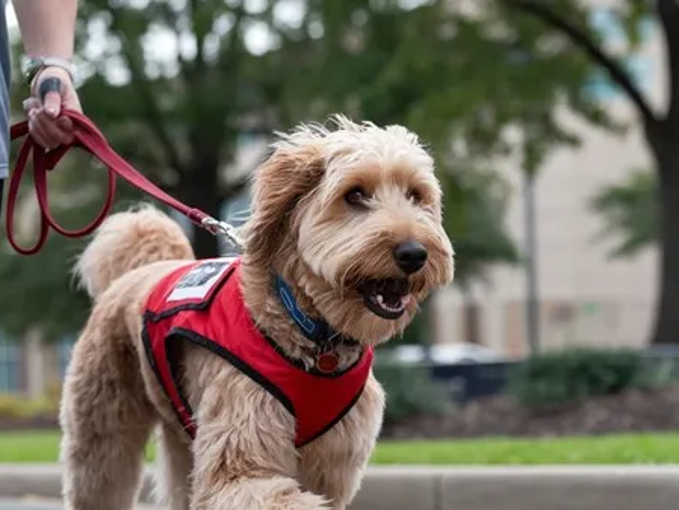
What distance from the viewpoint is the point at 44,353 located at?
195 feet

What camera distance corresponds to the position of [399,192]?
4.16m

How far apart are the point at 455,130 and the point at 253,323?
14813 mm

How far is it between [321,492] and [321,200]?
37.7 inches

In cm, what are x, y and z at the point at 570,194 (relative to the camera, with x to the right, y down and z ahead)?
(1077, -282, 6732)

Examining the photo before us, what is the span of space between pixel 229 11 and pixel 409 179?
20367 millimetres

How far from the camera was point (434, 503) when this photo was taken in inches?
295

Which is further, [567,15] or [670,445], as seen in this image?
[567,15]

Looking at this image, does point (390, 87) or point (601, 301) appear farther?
point (601, 301)

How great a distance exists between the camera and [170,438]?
5.50m

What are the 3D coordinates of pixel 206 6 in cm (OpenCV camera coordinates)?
(-216, -402, 2334)

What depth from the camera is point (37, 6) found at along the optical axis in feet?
13.0

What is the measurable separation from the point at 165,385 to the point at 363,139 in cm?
118

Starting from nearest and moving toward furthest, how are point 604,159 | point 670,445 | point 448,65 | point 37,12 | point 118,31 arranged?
point 37,12
point 670,445
point 448,65
point 118,31
point 604,159

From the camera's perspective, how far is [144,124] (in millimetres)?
26114

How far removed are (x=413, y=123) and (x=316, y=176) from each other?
46.7 ft

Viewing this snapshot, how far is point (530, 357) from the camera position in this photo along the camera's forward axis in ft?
50.0

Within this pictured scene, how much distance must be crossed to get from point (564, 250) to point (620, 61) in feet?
154

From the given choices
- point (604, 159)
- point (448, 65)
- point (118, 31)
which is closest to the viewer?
point (448, 65)

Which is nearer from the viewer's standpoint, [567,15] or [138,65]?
[567,15]

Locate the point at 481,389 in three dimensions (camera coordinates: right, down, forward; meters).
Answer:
(2.51, 2.37, 25.45)

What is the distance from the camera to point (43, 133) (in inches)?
170

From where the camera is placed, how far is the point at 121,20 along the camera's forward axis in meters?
23.9
